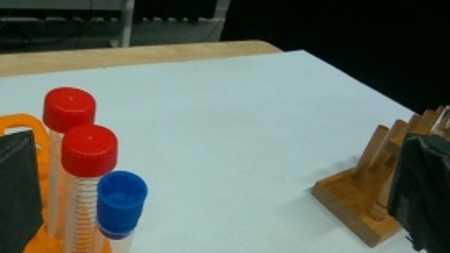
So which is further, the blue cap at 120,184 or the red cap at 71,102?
The red cap.
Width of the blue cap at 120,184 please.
1.4 cm.
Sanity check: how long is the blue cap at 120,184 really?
2.2 cm.
